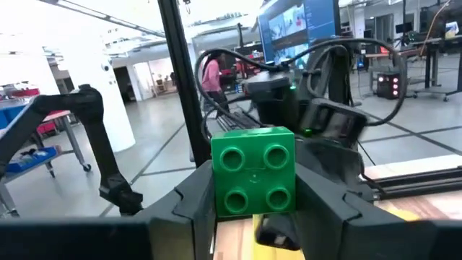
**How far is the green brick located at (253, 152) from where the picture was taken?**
about 92 millimetres

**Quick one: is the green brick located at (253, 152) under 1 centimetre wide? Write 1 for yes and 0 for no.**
0

